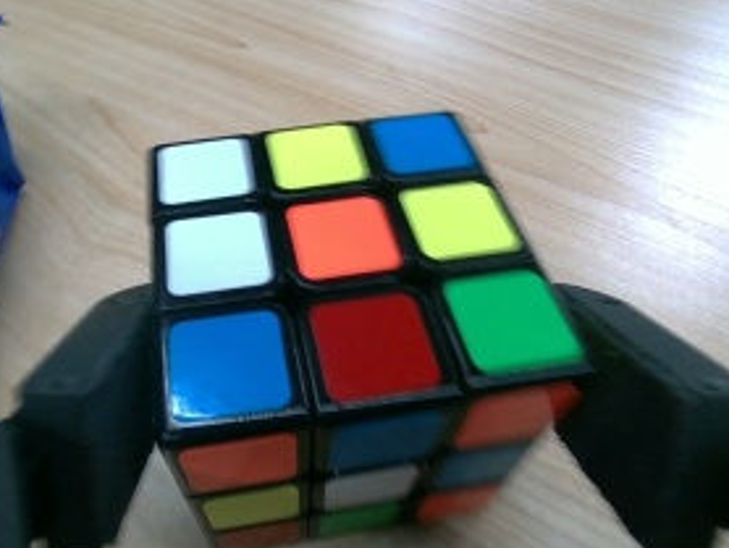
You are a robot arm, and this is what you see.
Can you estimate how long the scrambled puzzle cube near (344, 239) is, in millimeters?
76 millimeters
